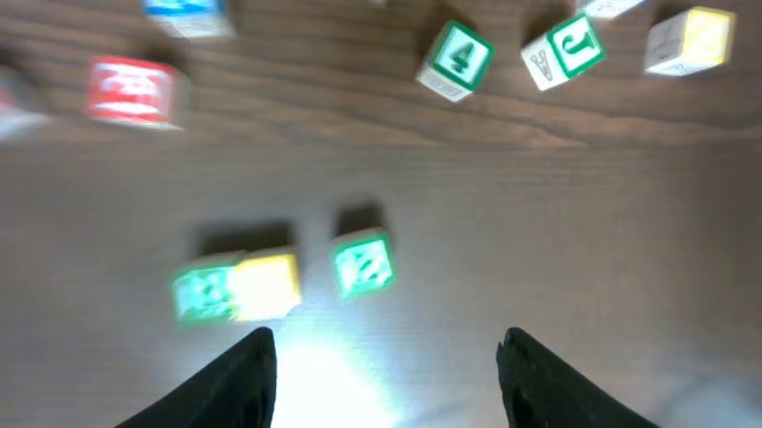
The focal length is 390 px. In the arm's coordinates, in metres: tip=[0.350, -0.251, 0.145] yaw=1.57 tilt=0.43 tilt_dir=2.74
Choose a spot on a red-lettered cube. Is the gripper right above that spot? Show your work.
Red-lettered cube: pixel (136, 87)
Where the gripper would land: (343, 260)
Error right in the picture ≈ -0.105 m
Error up in the picture ≈ 0.089 m
Picture right, in the arm's axes = (cos(yaw), sin(yaw)) = (cos(1.57), sin(1.57)) = (0.001, 1.000)
Picture up, in the arm's axes = (-sin(yaw), cos(yaw)) = (-1.000, 0.001)
Move = error right * picture right + error up * picture up = -0.105 * (0.001, 1.000) + 0.089 * (-1.000, 0.001) = (-0.089, -0.105) m
New position = tip + move = (0.350, -0.251) + (-0.089, -0.105) = (0.261, -0.356) m
Distance to move = sqrt((-0.089)^2 + (-0.105)^2) = 0.138 m
Lined up (within 0.02 m)? 0.138 >= 0.02, so no
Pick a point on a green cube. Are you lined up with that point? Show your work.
Green cube: pixel (363, 263)
Where the gripper would land: (343, 260)
Error right in the picture ≈ 0.011 m
Error up in the picture ≈ -0.002 m
Picture right, in the arm's axes = (cos(yaw), sin(yaw)) = (cos(1.57), sin(1.57)) = (0.001, 1.000)
Picture up, in the arm's axes = (-sin(yaw), cos(yaw)) = (-1.000, 0.001)
Move = error right * picture right + error up * picture up = 0.011 * (0.001, 1.000) + (-0.002) * (-1.000, 0.001) = (0.002, 0.011) m
New position = tip + move = (0.350, -0.251) + (0.002, 0.011) = (0.352, -0.240) m
Distance to move = sqrt(0.002^2 + 0.011^2) = 0.011 m
Lined up (within 0.02 m)? 0.011 < 0.02, so yes
